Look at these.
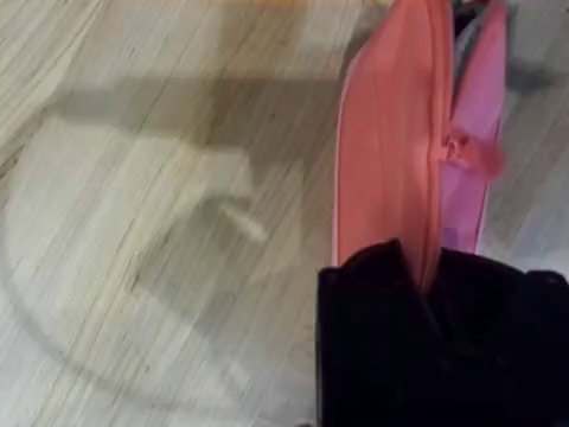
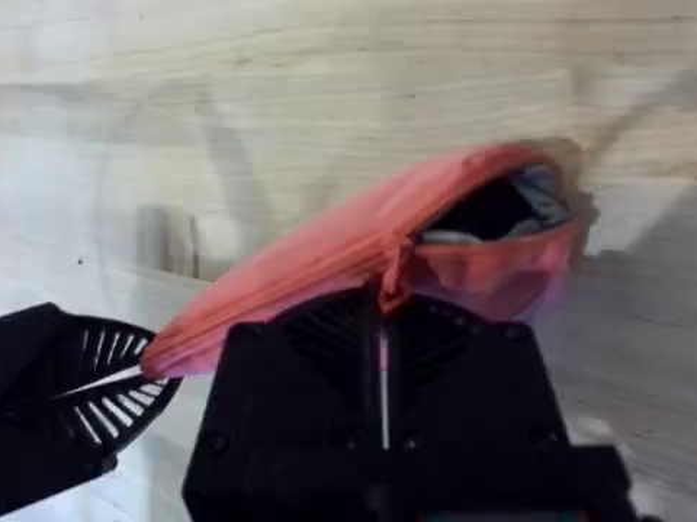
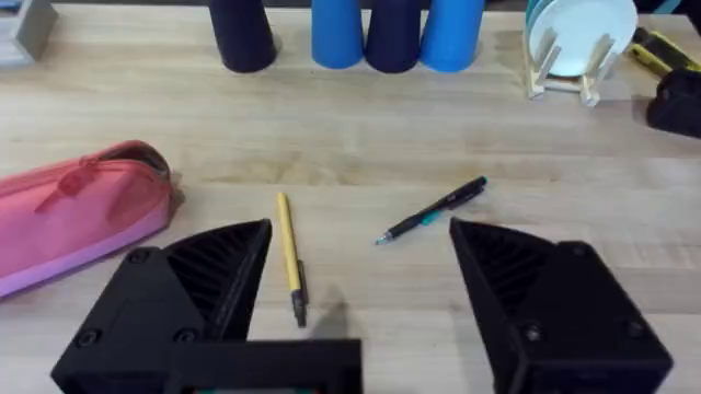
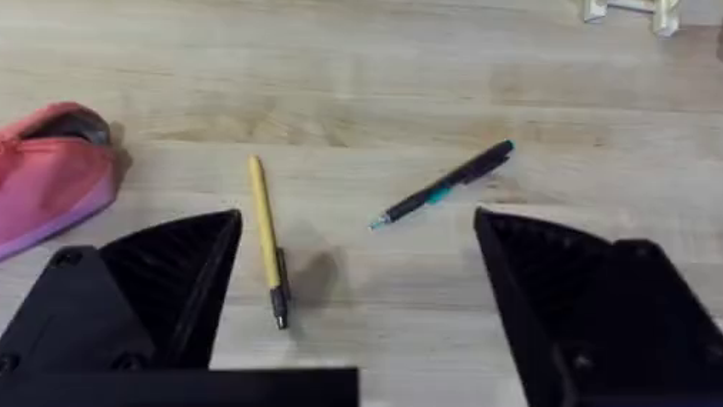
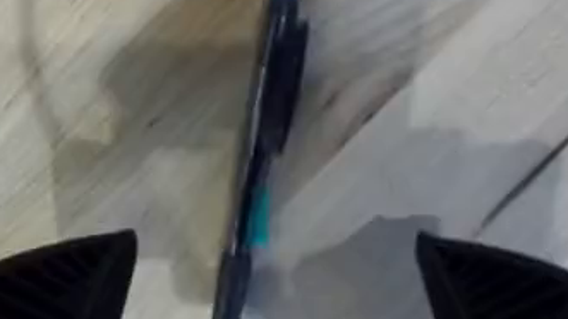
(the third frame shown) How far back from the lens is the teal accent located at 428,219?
That's 41.9 cm.

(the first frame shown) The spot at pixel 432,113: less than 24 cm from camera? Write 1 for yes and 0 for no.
1

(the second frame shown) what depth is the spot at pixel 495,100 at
24.8 cm, roughly.

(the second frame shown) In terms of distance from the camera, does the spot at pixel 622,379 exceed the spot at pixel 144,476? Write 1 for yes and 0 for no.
0

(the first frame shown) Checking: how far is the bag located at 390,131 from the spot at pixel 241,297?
Around 13.1 cm, point to point.

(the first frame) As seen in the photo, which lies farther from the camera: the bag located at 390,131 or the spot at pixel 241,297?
My answer is the spot at pixel 241,297.

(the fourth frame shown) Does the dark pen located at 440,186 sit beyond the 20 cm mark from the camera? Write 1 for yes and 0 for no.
1

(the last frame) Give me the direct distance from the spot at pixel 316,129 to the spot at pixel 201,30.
5.3 cm

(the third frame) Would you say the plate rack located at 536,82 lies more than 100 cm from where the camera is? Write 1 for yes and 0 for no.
0

